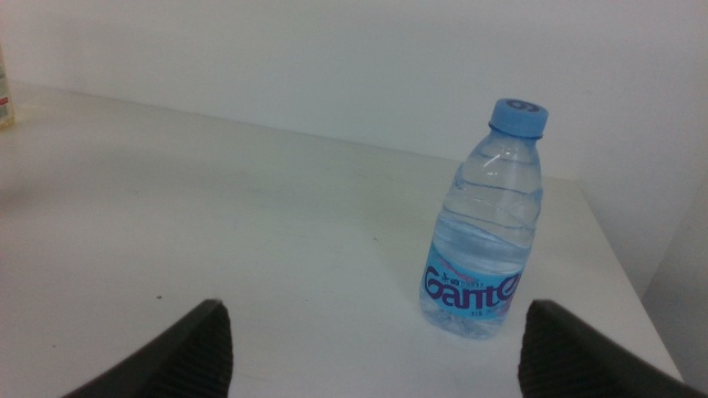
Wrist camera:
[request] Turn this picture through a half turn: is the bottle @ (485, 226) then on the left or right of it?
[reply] Left
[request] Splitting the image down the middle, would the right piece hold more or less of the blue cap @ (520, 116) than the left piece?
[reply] More
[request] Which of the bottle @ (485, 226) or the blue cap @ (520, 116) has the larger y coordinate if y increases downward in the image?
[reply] The bottle
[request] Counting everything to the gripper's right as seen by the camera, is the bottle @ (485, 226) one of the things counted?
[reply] Yes
